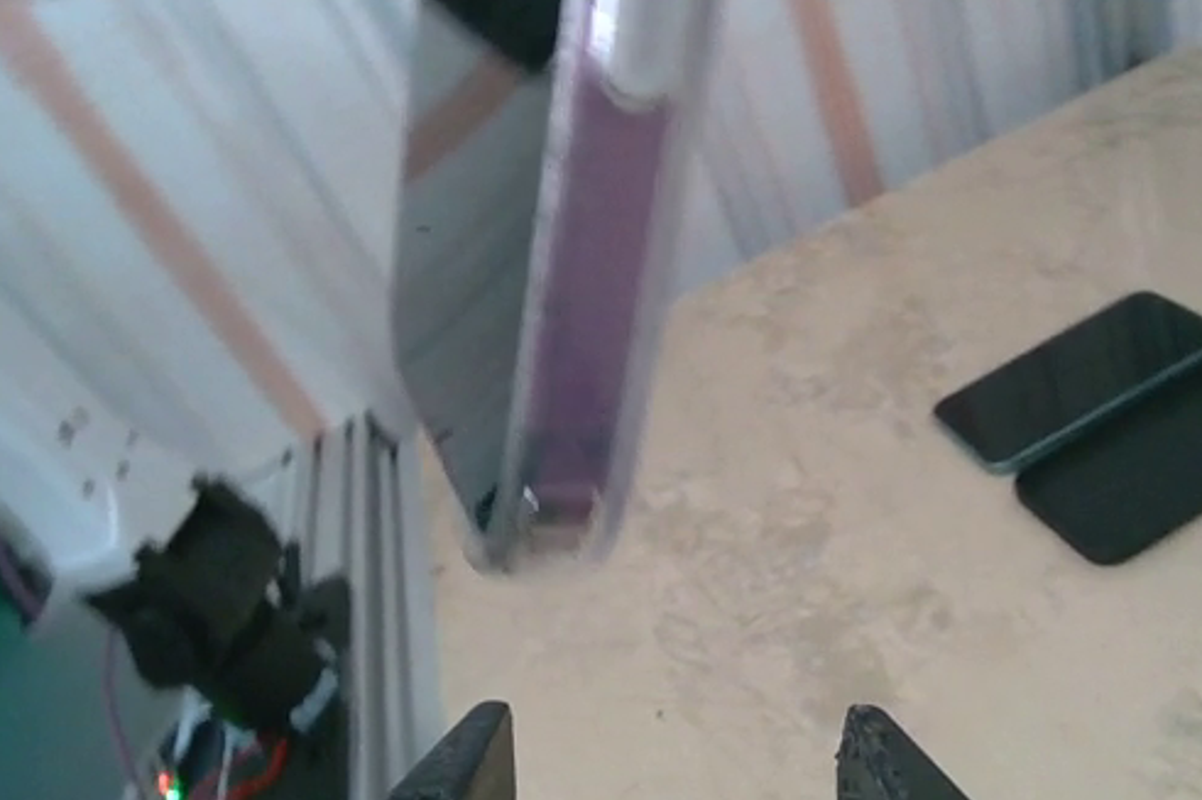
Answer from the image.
> Should the operator aim the camera further right or left to frame the phone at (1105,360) in the middle?
right
> To tow the phone toward the nearer side edge of the picture, do you pull it right?
yes
> Stitching this image onto the right end of a panorama, would the matte black case at (1193,444) sit nearer the stitch line than the far edge?
no
